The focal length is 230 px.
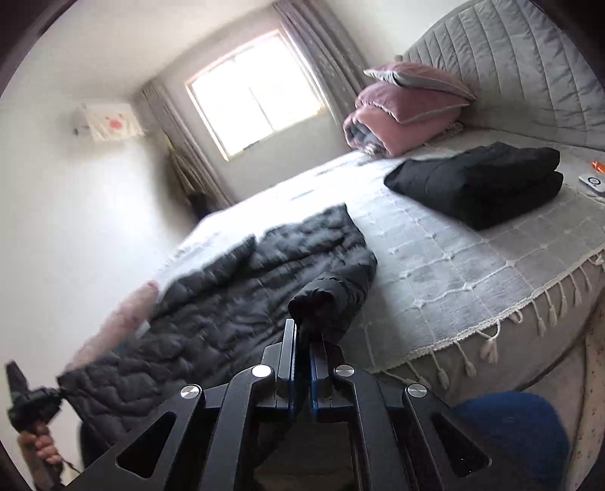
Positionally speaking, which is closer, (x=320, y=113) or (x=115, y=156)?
(x=115, y=156)

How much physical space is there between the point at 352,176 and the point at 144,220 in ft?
6.668

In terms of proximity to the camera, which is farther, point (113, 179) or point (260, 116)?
point (260, 116)

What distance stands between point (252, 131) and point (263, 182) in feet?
2.253

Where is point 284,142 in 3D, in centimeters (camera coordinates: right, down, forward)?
(-21.0, -146.4, 252.5)

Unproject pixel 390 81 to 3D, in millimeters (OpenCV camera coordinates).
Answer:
(405, -844, 767)

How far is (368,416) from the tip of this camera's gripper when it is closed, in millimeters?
80

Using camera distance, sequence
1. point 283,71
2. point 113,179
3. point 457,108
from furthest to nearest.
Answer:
point 283,71, point 113,179, point 457,108

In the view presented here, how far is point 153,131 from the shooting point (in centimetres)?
213.5

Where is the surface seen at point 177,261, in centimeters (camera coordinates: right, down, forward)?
(-74.1, -2.1, 124.7)

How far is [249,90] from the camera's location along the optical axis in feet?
7.335

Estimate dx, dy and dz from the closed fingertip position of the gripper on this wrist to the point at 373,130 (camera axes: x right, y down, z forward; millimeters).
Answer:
(338, -677, 819)

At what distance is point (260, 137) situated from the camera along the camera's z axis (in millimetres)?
2554

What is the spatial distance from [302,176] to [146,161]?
6.618 ft

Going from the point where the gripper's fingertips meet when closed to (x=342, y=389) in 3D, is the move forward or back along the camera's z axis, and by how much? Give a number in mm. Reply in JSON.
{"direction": "back", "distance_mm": 60}

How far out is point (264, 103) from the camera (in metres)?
2.343

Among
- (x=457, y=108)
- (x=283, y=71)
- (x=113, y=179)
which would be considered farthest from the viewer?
(x=283, y=71)

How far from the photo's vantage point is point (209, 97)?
2.223 m

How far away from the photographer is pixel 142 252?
5.902 ft

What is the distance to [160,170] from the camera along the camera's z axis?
2.330 m

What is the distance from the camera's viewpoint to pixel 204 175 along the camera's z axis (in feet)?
8.188

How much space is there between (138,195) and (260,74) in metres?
2.023

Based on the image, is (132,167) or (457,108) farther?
(132,167)

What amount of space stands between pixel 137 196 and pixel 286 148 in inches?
70.22

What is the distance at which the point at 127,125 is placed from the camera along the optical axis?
1.692 meters

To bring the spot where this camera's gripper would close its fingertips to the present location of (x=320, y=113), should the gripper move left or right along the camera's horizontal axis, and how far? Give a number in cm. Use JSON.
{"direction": "right", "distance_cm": 21.7}

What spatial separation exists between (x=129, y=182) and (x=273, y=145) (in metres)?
1.713
